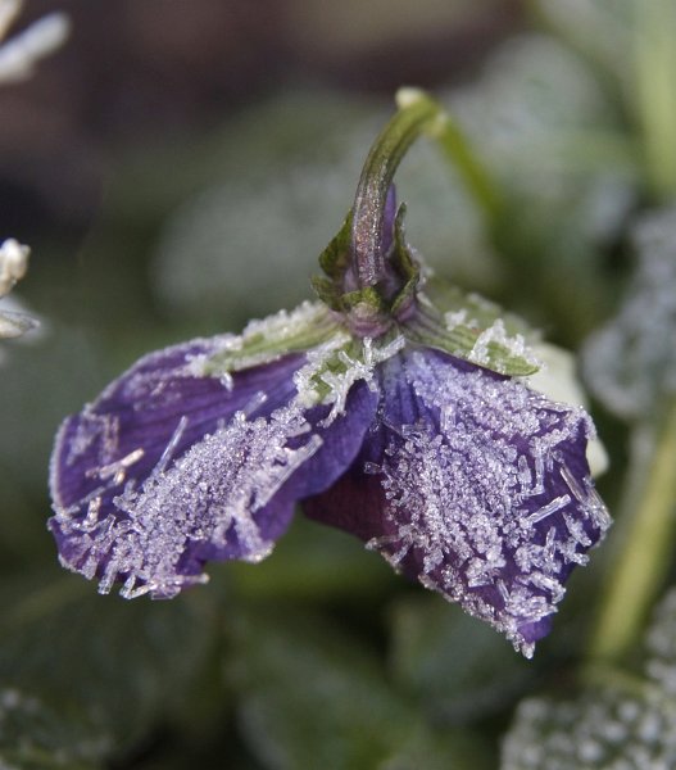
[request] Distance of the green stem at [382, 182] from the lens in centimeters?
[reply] 9.9 cm
